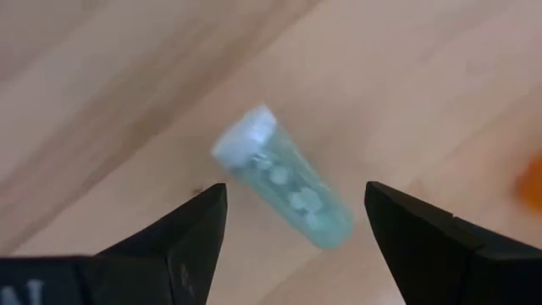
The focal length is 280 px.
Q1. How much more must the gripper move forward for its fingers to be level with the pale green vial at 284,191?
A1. 1.2 cm

